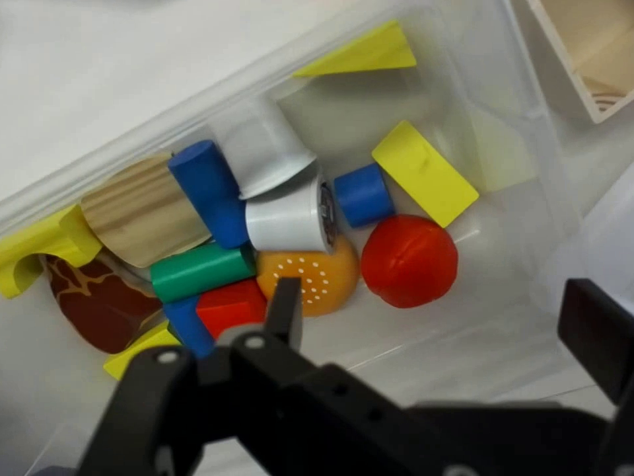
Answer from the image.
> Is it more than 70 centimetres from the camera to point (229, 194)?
No
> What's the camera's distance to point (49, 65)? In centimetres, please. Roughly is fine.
28 centimetres
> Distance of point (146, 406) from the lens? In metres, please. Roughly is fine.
0.09 metres
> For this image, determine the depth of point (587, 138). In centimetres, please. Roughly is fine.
30 centimetres
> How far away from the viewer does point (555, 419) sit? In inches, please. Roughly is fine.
4 inches
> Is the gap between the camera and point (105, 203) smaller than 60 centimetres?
Yes
